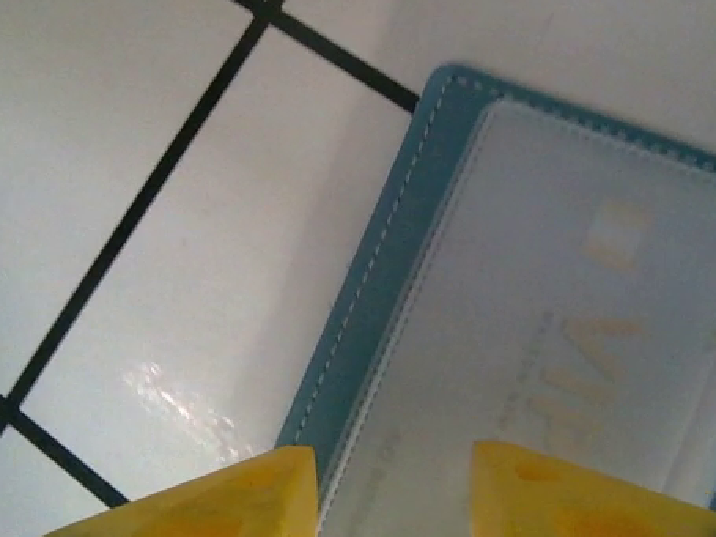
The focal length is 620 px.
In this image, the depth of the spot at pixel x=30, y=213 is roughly 134 mm.
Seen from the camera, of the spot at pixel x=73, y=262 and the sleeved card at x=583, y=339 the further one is the spot at pixel x=73, y=262.
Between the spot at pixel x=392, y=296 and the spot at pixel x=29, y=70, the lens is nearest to the spot at pixel x=392, y=296.
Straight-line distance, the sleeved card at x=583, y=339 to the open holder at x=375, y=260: 39 mm.
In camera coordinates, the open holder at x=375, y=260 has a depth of 116 mm.
